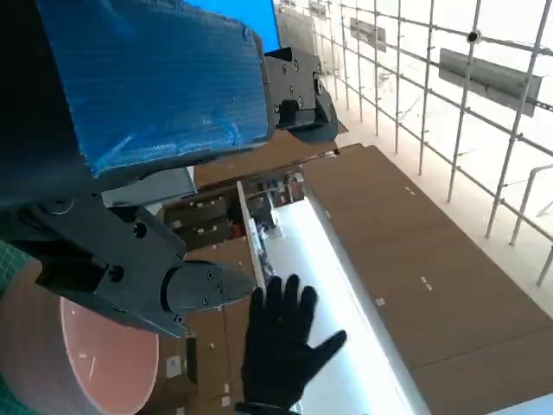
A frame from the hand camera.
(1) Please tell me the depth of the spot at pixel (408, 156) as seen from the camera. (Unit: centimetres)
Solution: 373cm
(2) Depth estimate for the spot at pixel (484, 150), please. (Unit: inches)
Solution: 109in
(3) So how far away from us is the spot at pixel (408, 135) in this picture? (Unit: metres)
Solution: 3.77m
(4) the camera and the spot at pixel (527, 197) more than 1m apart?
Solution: yes
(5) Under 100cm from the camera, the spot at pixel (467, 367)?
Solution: no
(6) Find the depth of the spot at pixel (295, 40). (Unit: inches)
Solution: 178in
